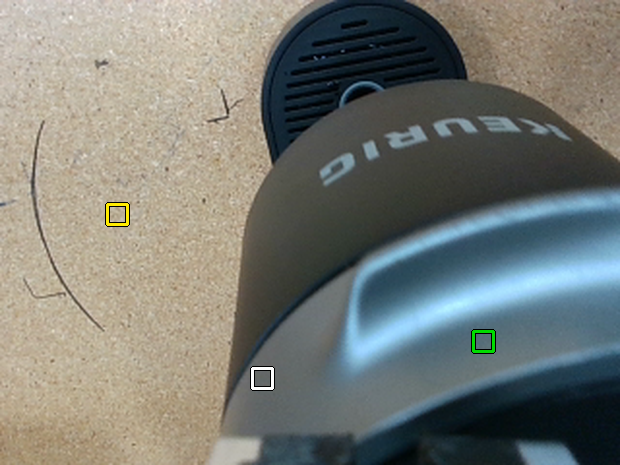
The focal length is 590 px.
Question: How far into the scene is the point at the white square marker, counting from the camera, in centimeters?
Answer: The camera is 11.7 cm from the point at the white square marker.

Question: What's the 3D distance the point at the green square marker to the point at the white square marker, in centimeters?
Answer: Estimated: 4.3 cm.

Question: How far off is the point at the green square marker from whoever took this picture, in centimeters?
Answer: Around 10.9 cm.

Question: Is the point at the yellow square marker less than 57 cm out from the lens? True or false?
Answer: True.

